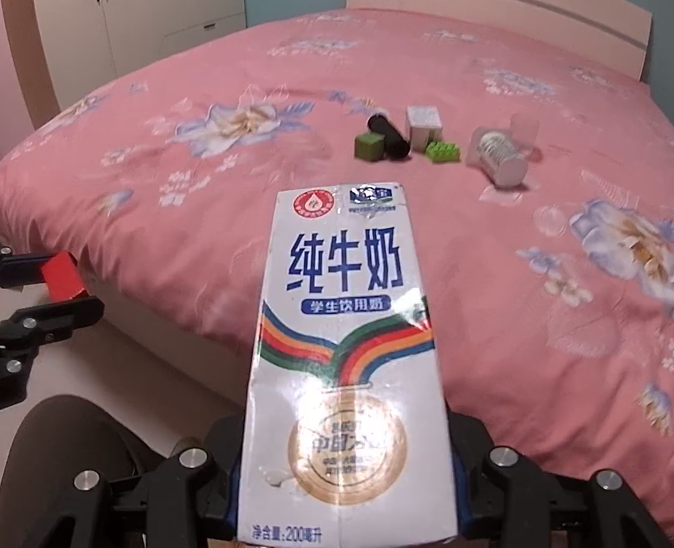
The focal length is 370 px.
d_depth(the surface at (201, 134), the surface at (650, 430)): 33.0 centimetres.
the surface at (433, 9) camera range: 165.5 centimetres.
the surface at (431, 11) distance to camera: 166.8 centimetres.
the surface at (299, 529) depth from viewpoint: 6.1 centimetres.
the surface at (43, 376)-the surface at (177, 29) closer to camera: The surface at (43, 376).
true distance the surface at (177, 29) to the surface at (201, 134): 202.6 centimetres.
